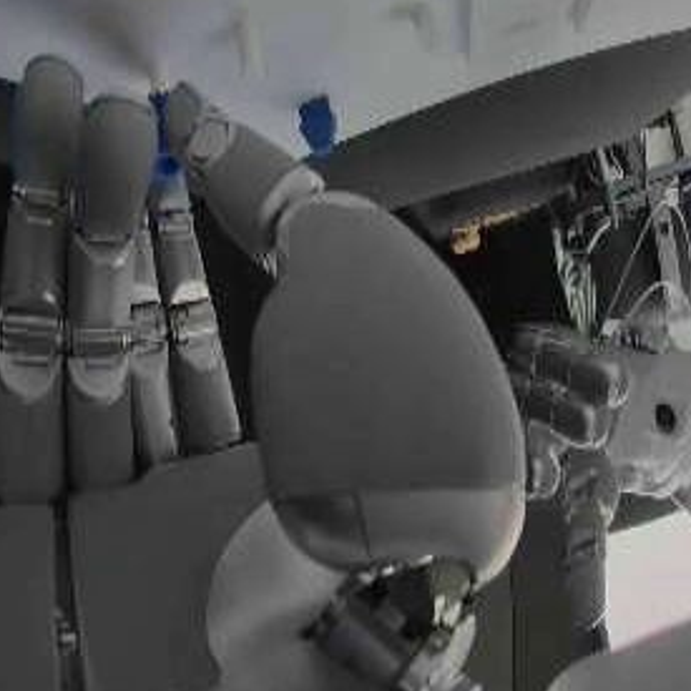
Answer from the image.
What's the camera's distance to the spot at 493,36?
13.5 centimeters.
What's the camera's distance to the spot at 302,54?
12.5 centimeters.
What's the camera's distance to the spot at 234,325?
78.2 centimeters.
What's the camera's distance to the spot at 473,18?
11.7 centimeters.
